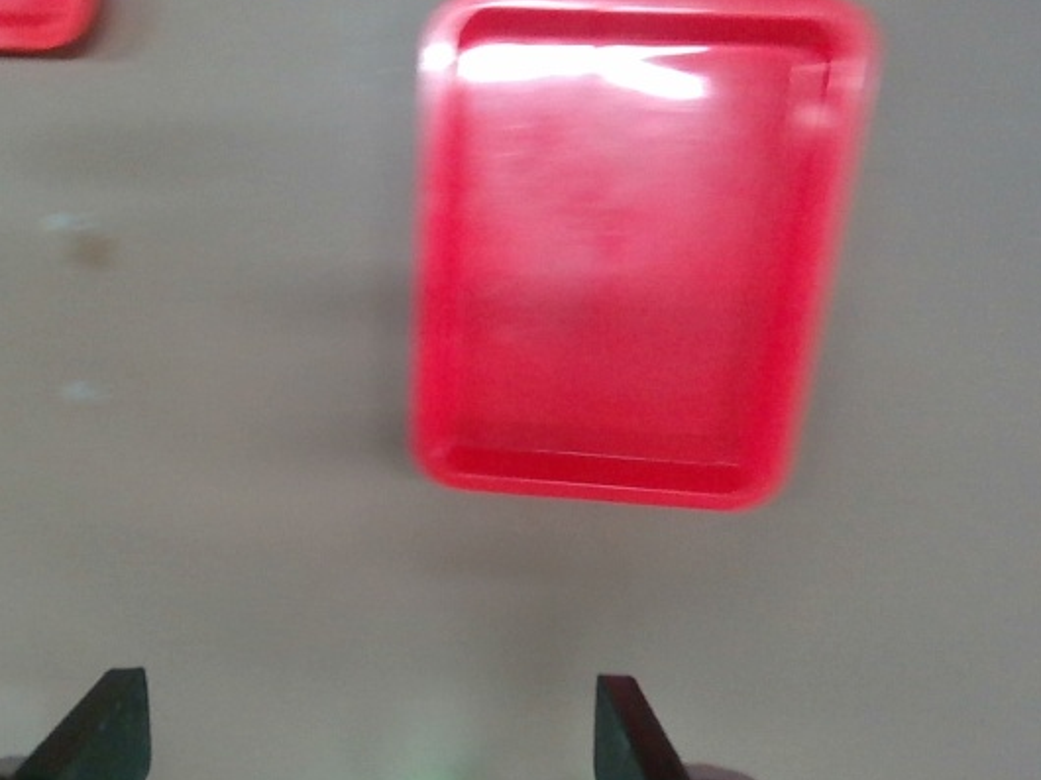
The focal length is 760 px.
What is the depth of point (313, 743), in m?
0.69
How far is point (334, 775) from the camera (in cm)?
70.1
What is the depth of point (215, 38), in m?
0.50
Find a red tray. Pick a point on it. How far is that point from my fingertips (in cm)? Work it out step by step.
Where the fingertips would meet: pixel (379, 690), depth ≈ 16.4 cm
Red tray: pixel (641, 154), depth ≈ 49.8 cm
Ahead = object depth - fingertip depth = 49.8 - 16.4 = 33.4 cm
Right of the fingertips ≈ 15.0 cm
Down from the fingertips ≈ -23.0 cm
Straight-line distance = √(ahead² + right² + down²) = √(33.4² + 15.0² + (-23.0)²) = 43.2 cm
